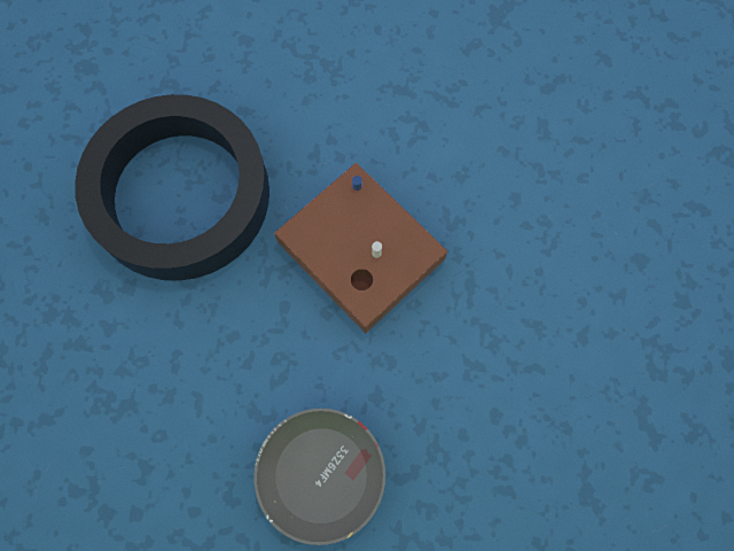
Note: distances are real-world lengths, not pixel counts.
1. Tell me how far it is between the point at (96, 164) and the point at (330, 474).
21 cm
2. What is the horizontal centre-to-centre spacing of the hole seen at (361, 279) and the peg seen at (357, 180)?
5 cm
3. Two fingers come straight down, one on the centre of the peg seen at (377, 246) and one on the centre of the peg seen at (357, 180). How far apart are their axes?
4 cm
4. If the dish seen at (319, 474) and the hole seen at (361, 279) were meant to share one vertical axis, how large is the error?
10 cm
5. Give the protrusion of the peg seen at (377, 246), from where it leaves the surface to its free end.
1 cm
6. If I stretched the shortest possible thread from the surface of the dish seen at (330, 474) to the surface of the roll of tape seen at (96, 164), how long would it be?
9 cm
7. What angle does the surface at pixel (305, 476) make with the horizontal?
0 deg
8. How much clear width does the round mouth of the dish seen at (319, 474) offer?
6 cm
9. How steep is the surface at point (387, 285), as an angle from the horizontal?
0 deg
